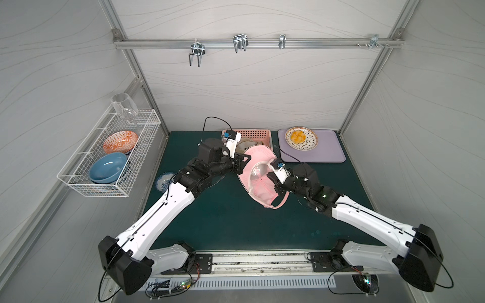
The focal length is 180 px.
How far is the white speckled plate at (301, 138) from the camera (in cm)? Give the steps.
Actual size ≈ 20.1 cm
Endpoints: (285, 138), (317, 138)
Size in the image = 317 − 285 = 32 px
Depth = focal length × actual size / size in the image = 180 × 20.1 / 32 = 113.1 cm
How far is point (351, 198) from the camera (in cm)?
54.4
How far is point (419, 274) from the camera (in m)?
0.41
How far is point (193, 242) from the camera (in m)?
0.82
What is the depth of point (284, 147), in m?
1.14
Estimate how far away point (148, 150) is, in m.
0.72
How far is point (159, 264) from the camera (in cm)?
50.6
